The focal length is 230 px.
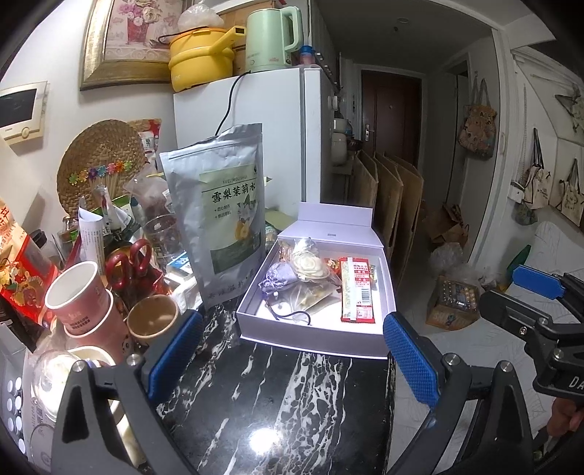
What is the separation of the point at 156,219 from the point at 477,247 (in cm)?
174.0

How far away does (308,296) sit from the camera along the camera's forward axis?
1.169 ft

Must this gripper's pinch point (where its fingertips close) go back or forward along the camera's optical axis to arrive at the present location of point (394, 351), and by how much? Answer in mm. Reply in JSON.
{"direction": "back", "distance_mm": 41}

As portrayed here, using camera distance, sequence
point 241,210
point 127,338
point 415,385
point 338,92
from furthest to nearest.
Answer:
point 338,92 → point 241,210 → point 127,338 → point 415,385

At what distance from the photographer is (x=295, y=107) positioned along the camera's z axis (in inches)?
20.55

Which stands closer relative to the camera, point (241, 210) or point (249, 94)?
point (241, 210)

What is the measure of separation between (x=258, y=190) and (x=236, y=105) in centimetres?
37.1

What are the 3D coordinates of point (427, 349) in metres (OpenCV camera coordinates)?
(0.055, 0.041, 0.072)

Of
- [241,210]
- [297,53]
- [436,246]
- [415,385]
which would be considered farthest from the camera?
[436,246]

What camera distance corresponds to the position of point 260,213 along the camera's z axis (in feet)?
1.356

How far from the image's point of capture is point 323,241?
1.471 ft

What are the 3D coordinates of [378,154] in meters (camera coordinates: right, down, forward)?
(0.525, -0.559, 1.191)

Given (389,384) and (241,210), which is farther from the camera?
(241,210)

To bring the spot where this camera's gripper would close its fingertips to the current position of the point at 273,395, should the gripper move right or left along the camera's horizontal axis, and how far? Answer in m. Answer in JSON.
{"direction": "left", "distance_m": 0.022}

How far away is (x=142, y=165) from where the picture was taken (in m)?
0.464

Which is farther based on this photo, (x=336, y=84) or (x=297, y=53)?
(x=336, y=84)

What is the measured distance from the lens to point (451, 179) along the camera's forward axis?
201.6 cm

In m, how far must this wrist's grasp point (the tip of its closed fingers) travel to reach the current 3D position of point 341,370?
0.204

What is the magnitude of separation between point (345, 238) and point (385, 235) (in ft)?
1.033

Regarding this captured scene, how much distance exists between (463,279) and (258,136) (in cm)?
146.1

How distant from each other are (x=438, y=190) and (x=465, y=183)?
0.969 m

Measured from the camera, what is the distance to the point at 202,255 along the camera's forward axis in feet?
1.047

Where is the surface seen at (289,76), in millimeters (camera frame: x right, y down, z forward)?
(-4, -459, 478)

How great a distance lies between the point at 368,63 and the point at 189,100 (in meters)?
2.977

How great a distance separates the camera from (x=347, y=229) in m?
0.568

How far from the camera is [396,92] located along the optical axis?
2.411m

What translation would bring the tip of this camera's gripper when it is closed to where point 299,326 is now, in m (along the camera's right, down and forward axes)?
(0.010, 0.065, 0.142)
